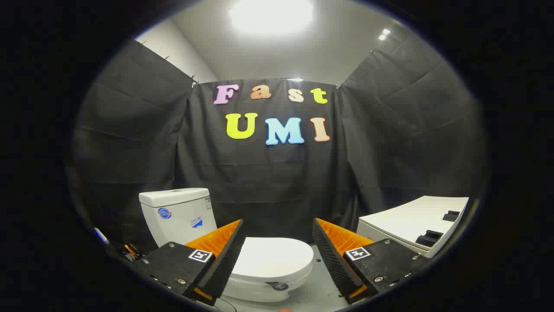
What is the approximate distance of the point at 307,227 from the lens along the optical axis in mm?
1144

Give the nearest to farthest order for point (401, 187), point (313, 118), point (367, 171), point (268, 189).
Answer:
point (401, 187)
point (367, 171)
point (268, 189)
point (313, 118)

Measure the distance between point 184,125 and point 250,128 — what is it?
73.5 centimetres

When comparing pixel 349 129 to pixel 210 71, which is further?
pixel 210 71

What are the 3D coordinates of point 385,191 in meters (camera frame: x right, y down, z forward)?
(0.737, 0.242, 0.785)

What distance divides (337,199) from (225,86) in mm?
1983

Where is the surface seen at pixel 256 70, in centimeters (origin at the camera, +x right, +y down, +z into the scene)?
(-59.8, -244.2, 260.7)

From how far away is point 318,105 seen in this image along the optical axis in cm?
148.0

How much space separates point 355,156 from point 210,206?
1.16 metres

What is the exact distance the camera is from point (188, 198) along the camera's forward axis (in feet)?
1.47

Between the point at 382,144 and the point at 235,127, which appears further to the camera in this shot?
the point at 235,127

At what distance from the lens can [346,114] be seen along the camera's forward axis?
132.4 cm

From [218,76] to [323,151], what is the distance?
3.42m

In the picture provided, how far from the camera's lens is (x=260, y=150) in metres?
1.28

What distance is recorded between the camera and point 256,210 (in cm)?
112.8

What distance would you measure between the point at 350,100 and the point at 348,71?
204.9cm

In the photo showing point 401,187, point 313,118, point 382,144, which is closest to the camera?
point 401,187

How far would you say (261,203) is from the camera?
1147 millimetres

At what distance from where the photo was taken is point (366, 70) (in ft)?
3.02

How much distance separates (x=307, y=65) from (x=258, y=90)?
187.5 centimetres

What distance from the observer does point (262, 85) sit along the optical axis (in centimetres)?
152.6

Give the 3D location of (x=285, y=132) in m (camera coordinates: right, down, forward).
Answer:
(0.037, -0.329, 1.352)

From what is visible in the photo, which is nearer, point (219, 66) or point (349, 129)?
point (349, 129)
